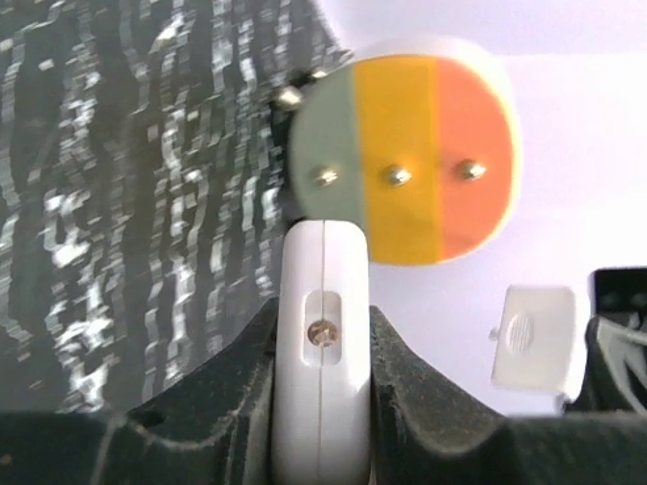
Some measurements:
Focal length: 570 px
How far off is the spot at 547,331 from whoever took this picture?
239mm
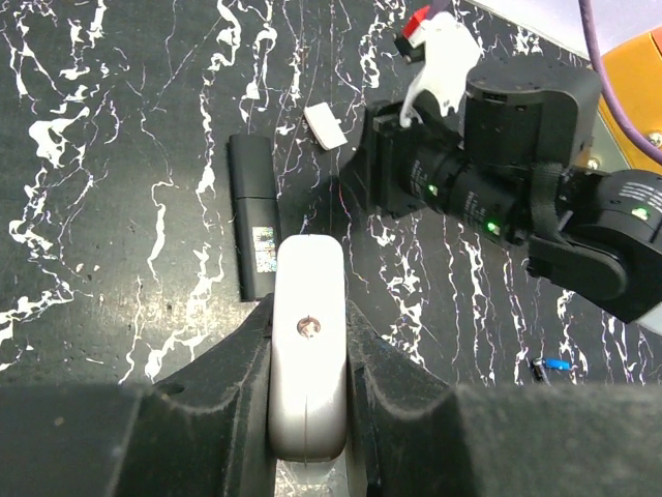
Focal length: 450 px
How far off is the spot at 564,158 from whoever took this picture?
258mm
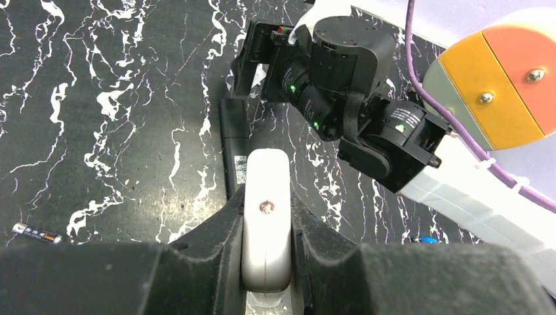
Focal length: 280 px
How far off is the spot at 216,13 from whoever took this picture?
470mm
